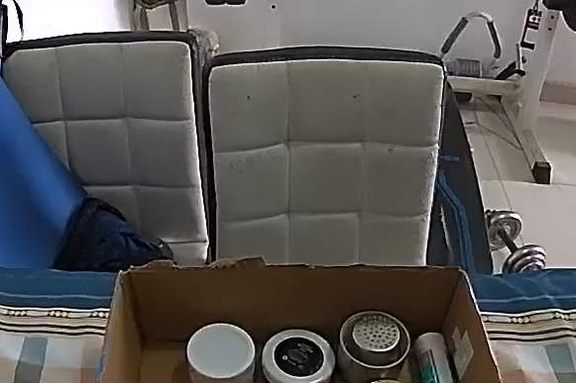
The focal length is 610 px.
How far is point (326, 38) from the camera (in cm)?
228.8
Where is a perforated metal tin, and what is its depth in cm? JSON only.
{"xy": [374, 341], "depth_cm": 57.5}
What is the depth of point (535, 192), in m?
2.02
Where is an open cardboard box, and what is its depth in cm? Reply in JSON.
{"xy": [111, 381], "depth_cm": 50.7}
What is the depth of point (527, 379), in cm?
59.8
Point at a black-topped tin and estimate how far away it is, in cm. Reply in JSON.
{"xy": [296, 359], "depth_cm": 59.9}
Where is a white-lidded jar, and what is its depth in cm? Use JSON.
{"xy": [222, 359], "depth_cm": 57.8}
